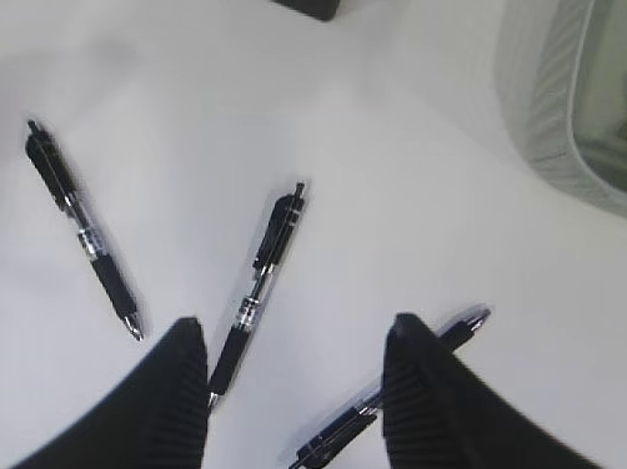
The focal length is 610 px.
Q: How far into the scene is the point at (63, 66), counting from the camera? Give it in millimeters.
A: That's 373 millimeters.
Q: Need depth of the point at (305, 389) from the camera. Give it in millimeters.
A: The camera is 366 millimeters from the point at (305, 389).
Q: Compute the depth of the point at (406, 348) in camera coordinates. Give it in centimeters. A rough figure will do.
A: That's 10 centimeters.
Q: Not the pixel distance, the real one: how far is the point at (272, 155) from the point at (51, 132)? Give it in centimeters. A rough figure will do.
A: Straight line: 14 centimeters.
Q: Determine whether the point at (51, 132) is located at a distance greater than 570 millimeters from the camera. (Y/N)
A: N
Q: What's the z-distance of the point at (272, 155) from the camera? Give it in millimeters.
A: 371 millimeters or so.
